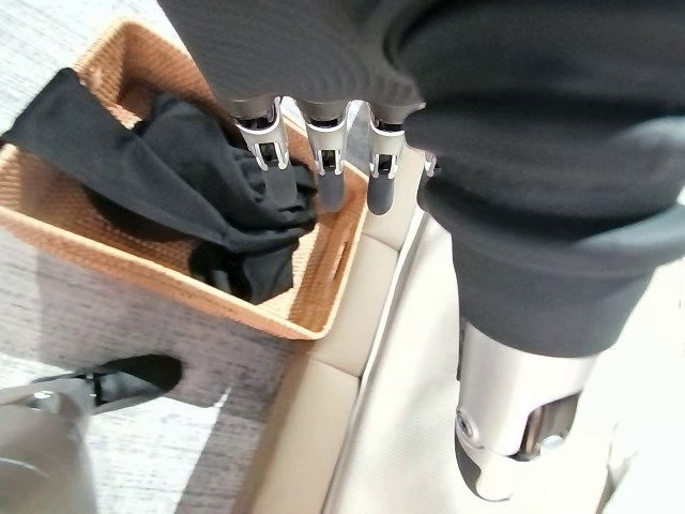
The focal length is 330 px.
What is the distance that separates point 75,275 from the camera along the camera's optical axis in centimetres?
50.0

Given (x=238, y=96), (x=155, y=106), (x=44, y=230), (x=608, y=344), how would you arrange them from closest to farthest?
1. (x=608, y=344)
2. (x=238, y=96)
3. (x=44, y=230)
4. (x=155, y=106)

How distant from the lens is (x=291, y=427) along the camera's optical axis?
412mm

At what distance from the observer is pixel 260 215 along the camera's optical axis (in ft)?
1.462

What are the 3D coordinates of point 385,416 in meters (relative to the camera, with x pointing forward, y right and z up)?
(0.401, 0.042, -0.165)

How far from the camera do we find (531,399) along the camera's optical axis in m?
0.067

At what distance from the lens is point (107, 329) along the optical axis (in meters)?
0.508

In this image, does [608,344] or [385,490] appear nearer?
[608,344]

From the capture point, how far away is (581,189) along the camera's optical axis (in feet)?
0.152

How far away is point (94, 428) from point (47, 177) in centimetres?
34.7

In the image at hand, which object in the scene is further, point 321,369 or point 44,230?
point 321,369

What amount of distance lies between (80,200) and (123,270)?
0.126 metres

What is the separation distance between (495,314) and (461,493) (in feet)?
1.109

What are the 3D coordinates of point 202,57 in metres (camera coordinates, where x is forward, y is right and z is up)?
(0.077, -0.034, 0.051)

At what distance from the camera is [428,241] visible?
51.0 centimetres

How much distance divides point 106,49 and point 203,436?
1.810 feet

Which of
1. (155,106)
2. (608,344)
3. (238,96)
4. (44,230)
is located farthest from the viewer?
(155,106)

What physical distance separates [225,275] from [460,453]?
1.407 ft

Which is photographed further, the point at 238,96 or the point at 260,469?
the point at 260,469

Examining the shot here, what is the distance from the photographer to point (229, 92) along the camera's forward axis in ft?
0.289

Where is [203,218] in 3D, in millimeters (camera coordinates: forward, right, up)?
(413, -182, 73)

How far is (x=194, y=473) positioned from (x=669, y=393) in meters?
0.687

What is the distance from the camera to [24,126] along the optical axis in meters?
0.321
